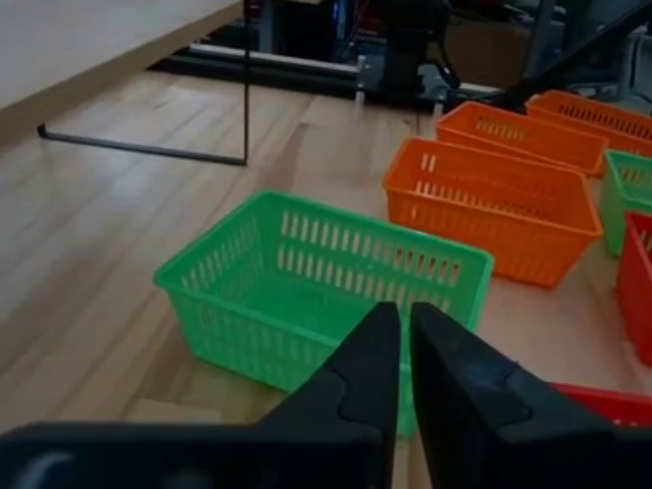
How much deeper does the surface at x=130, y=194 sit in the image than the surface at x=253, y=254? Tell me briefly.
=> Just about 10.1 cm.
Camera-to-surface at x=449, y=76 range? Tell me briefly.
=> About 74.7 cm.
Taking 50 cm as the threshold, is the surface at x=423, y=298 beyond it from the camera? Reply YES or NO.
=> NO
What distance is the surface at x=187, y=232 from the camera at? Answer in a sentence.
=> Its depth is about 40.3 cm.
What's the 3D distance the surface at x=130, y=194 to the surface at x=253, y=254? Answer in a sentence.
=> I get 16.2 cm.
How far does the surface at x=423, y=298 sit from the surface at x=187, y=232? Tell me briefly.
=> About 19.2 cm, straight-line.
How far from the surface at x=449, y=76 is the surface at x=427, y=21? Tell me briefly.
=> Looks like 12.2 cm.
